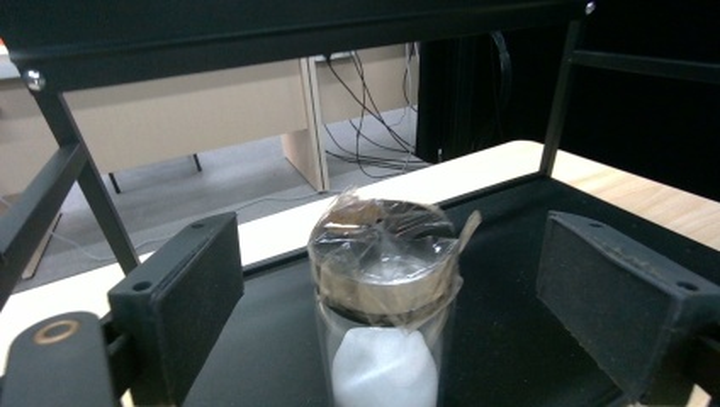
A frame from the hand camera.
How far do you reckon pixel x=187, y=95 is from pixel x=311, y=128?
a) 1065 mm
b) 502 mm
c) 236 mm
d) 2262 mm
b
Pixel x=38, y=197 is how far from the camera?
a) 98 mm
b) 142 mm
b
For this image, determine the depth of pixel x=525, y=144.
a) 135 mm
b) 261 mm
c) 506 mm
c
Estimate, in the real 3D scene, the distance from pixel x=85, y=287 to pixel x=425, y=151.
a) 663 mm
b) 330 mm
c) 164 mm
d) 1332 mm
d
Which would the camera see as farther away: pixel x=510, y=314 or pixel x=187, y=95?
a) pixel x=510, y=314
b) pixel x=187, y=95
b
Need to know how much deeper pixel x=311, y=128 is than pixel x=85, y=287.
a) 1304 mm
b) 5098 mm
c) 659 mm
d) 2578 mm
a
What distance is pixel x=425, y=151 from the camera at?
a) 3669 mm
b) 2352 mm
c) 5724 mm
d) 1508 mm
d
